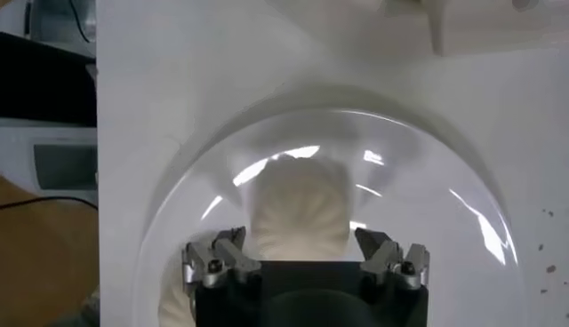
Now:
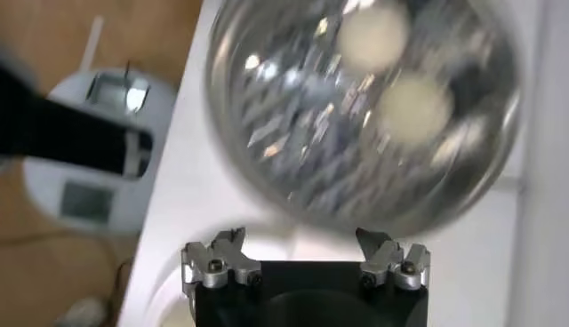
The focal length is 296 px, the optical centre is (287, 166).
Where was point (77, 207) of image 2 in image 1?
[59, 175]
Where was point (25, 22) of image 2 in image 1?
out of view
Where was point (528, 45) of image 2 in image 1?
out of view
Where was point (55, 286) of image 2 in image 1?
[72, 270]
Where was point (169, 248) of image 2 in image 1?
[151, 166]
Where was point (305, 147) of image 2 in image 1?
out of view
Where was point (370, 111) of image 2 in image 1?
out of view
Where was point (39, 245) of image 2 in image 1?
[40, 231]
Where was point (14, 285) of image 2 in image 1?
[28, 277]
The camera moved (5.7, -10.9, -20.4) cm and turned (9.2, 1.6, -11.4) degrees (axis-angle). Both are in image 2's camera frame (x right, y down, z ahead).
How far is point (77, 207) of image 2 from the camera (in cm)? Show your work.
Same point in image 1: (59, 175)
Lens distortion: small
Without the rotation = (59, 175) rotated by (-9.2, -1.6, 11.4) degrees = (42, 176)
Shift in x = 42 − 77 = -35 px
Pixels from centre = 42 − 287 = -245 px
Depth = (focal length × move right − pixels from centre × move ahead) / shift = (296 × 5.7 − (-245) × (-20.4)) / (-35) = (1687.2 − 4998) / (-35) = -3310.8 / (-35) = 94.6 cm
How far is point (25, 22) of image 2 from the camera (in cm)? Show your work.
Same point in image 1: out of view, so can't triangulate
Depth by eye ≈ 126.9 cm
